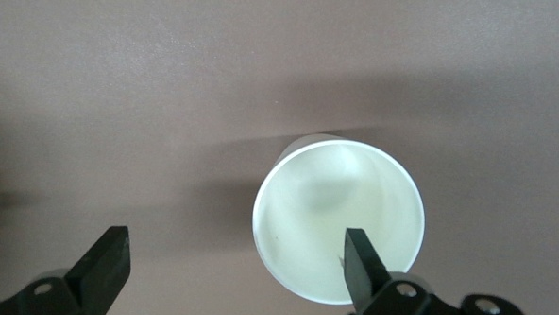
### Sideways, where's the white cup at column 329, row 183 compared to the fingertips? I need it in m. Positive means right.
0.057

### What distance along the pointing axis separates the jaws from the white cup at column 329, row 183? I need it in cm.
8.3

